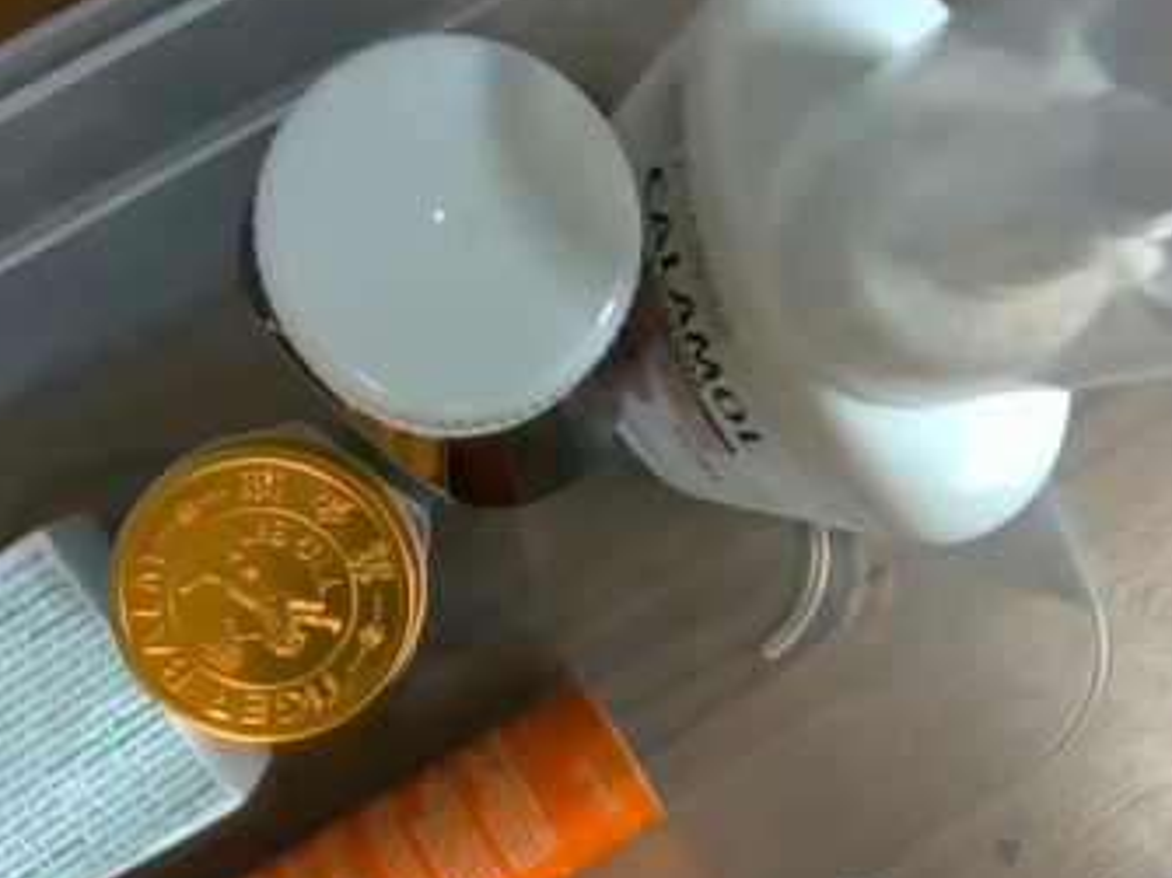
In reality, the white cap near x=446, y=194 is 29 millimetres wide.
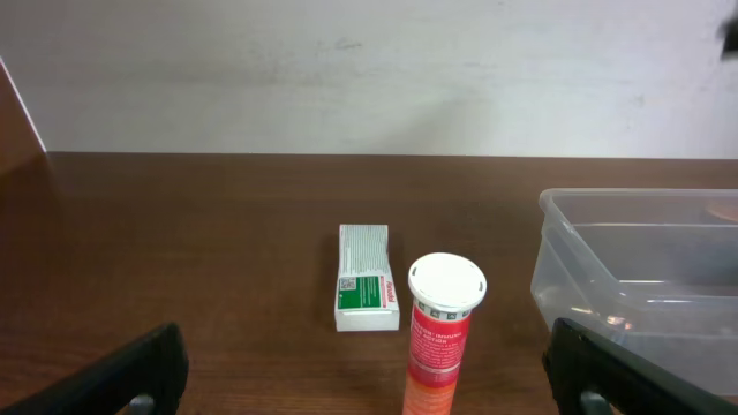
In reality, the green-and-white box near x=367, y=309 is 45 millimetres wide.
